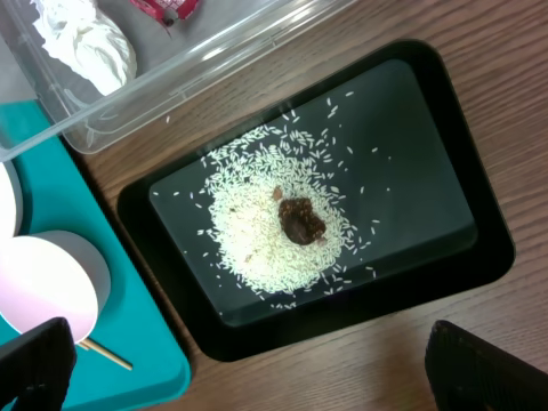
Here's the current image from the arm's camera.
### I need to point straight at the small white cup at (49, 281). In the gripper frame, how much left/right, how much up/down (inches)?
8.3 inches left and 6.4 inches down

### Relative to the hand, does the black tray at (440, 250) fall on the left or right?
Right

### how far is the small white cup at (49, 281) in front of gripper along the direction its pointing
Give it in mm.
244 millimetres

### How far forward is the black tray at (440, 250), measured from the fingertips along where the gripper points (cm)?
19.4 centimetres

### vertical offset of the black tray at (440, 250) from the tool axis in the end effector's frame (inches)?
3.6 inches down

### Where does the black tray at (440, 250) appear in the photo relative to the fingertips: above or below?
Above

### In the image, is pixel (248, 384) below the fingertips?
Yes

